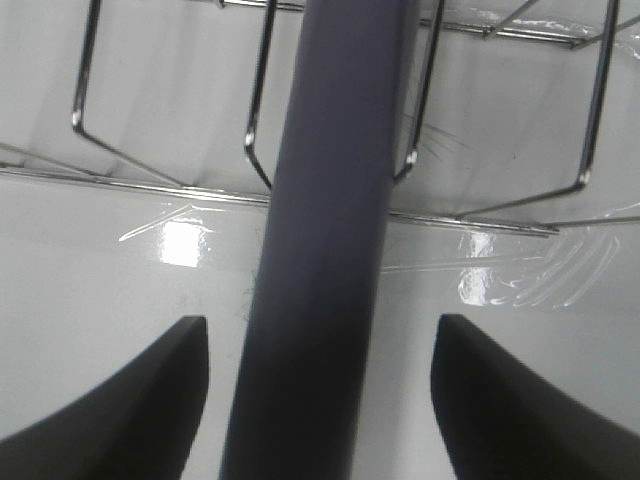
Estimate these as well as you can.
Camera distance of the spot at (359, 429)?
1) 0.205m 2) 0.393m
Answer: 1
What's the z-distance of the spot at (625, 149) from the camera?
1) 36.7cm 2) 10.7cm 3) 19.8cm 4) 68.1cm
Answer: 3
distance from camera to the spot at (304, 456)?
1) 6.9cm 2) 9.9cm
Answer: 2
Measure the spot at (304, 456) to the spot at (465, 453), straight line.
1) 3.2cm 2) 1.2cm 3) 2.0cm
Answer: 1
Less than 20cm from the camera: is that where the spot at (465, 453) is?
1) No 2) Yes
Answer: 2
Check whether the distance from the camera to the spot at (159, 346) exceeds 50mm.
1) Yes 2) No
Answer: 1
